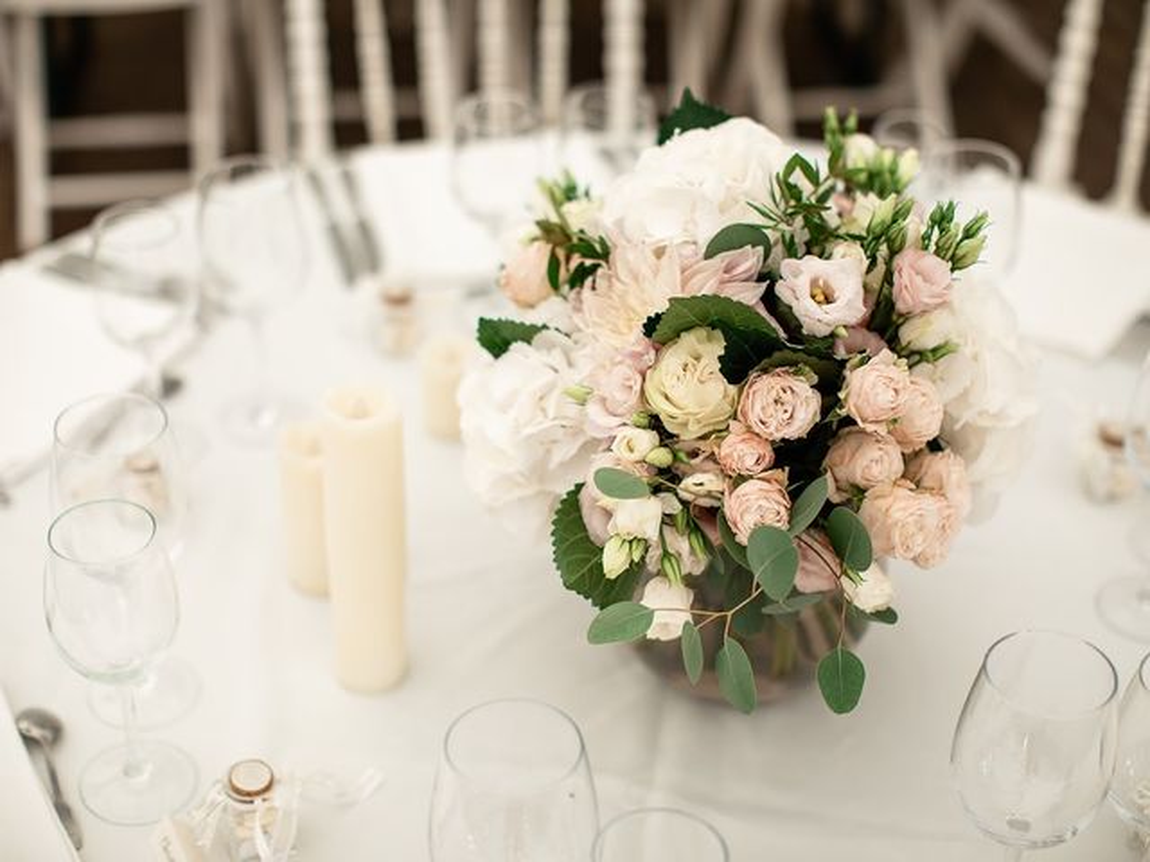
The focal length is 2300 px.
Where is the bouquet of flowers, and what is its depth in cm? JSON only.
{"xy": [746, 394], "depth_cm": 122.7}
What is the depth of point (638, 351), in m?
1.249
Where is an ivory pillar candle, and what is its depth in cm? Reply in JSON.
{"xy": [365, 537], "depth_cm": 134.4}
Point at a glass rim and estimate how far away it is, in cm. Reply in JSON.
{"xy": [516, 703], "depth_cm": 119.2}
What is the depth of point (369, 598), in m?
1.368
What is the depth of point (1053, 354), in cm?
175.7
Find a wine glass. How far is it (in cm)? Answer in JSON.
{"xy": [142, 480], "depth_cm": 142.7}
